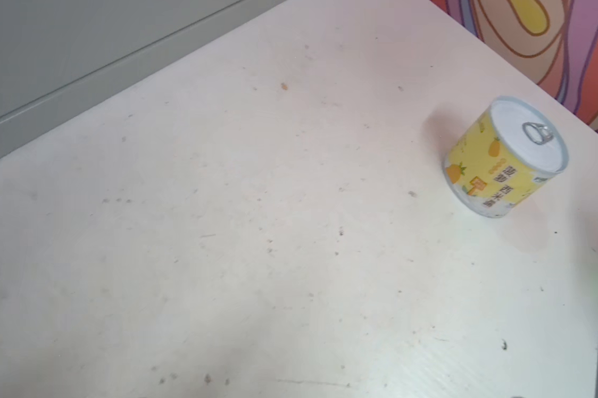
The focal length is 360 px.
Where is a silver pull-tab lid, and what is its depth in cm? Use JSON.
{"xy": [540, 135], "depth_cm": 29.1}
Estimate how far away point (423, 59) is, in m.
0.404
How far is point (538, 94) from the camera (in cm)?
46.8
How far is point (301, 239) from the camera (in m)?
0.234
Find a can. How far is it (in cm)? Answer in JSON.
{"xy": [508, 154], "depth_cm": 26.5}
